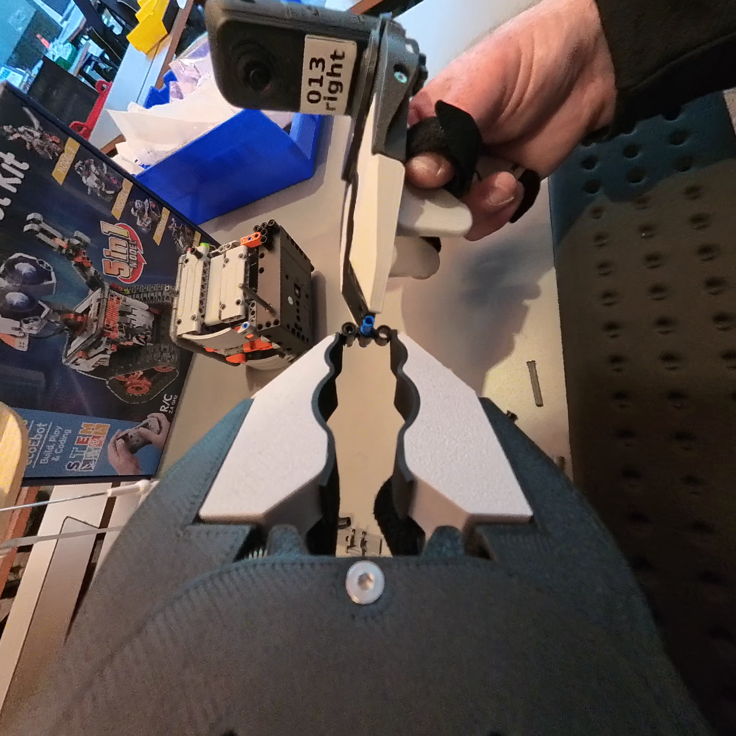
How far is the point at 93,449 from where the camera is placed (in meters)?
0.316

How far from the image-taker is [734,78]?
0.157m

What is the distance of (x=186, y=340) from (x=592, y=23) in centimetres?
33.2

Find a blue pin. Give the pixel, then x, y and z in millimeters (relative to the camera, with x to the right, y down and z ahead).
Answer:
(368,323), at (0, -20, 139)

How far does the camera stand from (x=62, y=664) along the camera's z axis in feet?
0.145

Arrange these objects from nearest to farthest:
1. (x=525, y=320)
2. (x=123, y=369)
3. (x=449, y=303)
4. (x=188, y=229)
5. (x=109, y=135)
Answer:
(x=525, y=320) → (x=449, y=303) → (x=123, y=369) → (x=188, y=229) → (x=109, y=135)

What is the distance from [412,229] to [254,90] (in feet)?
0.439

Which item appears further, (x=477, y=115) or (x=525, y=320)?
(x=525, y=320)

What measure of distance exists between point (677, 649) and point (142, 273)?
504 millimetres

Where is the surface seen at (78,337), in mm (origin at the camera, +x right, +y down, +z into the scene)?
(-281, -30, 300)

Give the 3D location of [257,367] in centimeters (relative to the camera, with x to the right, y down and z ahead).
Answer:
(-11.7, -0.1, 32.8)

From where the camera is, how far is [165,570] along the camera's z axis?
0.054m

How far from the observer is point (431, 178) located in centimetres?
14.4

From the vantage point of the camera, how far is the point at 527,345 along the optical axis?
0.226 m

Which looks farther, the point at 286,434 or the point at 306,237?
the point at 306,237

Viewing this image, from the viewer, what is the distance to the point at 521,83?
0.498 feet

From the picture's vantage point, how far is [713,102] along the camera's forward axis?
0.197 metres

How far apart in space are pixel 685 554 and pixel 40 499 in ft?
6.362
